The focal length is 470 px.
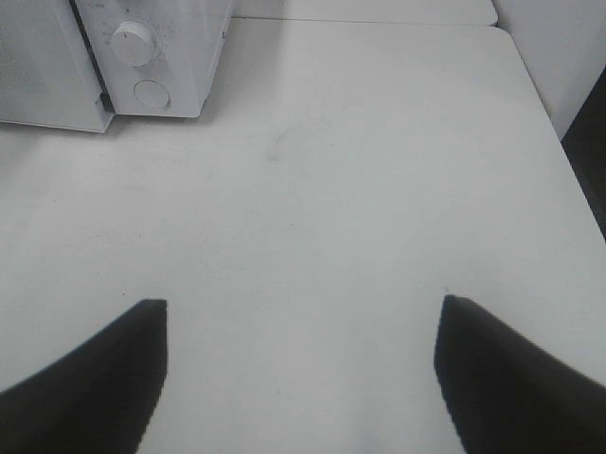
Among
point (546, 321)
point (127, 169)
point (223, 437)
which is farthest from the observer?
point (127, 169)

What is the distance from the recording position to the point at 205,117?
54.0 centimetres

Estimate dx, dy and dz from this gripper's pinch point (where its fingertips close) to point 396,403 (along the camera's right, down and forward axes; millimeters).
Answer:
(66, 108, 218)

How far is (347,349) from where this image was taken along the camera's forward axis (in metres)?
0.363

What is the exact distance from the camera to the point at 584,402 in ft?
0.238

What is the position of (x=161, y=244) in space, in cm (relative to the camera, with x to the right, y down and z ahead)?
(-12.7, 3.3, 42.5)

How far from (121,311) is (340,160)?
256 millimetres

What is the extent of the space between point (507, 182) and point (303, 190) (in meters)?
0.208

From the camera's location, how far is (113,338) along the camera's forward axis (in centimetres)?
9.4

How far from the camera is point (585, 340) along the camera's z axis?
1.219 ft

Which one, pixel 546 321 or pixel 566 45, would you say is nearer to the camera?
pixel 546 321

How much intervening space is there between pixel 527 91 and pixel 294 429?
18.95 inches

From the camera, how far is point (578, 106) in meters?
0.535

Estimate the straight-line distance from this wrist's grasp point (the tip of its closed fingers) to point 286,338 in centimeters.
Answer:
25.9

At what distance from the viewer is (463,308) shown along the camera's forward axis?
4.25 inches

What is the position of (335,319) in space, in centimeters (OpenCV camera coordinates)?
(2.6, 8.9, 38.0)

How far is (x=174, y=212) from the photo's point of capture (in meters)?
0.450

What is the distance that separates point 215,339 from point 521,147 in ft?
1.242

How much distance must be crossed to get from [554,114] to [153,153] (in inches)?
17.90

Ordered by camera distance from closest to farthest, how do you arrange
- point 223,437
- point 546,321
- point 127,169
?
point 223,437, point 546,321, point 127,169

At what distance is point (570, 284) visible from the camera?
40.5 cm

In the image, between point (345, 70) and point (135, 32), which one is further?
point (345, 70)

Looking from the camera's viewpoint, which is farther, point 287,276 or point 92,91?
point 92,91

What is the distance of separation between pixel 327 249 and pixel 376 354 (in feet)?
0.338

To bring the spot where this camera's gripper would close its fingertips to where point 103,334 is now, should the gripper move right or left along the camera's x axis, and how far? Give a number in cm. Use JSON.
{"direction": "left", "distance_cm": 4.0}

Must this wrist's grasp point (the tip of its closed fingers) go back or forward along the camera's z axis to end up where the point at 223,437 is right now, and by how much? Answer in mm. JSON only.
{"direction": "forward", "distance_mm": 203}

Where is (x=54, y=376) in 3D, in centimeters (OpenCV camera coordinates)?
(-4.2, 2.8, 8.0)
